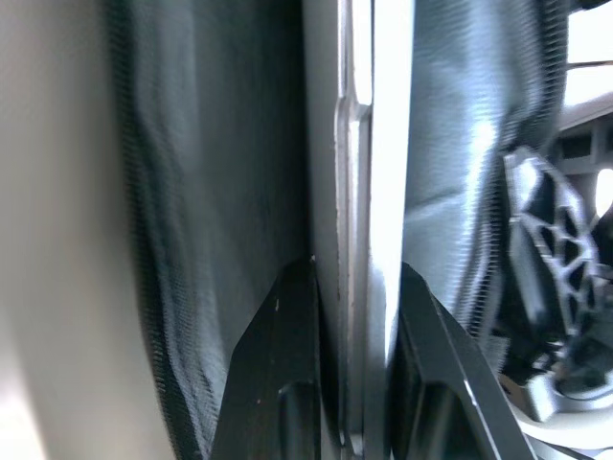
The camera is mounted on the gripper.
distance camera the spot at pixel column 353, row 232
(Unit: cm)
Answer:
5.8 cm
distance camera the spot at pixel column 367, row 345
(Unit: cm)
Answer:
6.2 cm
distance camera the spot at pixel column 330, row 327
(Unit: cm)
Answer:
6.9 cm
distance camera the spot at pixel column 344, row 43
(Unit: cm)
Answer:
5.4 cm
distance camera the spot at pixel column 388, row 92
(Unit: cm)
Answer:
5.5 cm
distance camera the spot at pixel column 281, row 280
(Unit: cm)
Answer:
7.8 cm
